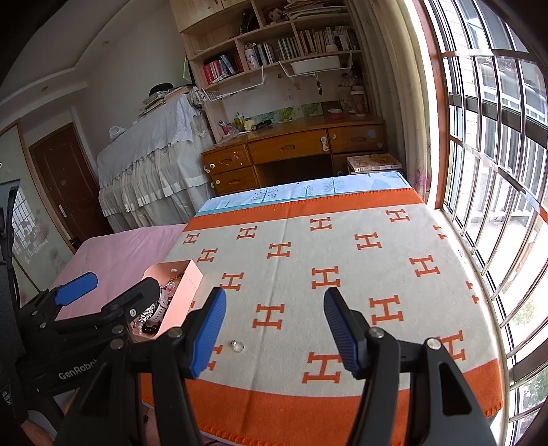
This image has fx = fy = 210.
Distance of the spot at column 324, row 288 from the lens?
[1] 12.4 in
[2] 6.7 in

1

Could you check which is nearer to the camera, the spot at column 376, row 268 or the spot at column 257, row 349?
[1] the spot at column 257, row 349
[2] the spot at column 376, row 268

1

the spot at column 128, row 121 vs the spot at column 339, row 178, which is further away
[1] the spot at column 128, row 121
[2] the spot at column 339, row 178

1

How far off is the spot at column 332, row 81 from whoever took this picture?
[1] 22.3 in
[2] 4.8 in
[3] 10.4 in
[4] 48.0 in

4

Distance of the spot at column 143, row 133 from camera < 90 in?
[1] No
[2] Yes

2

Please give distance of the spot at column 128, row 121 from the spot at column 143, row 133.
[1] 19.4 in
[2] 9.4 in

1

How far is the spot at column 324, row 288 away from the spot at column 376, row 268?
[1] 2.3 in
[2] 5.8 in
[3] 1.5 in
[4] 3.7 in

4

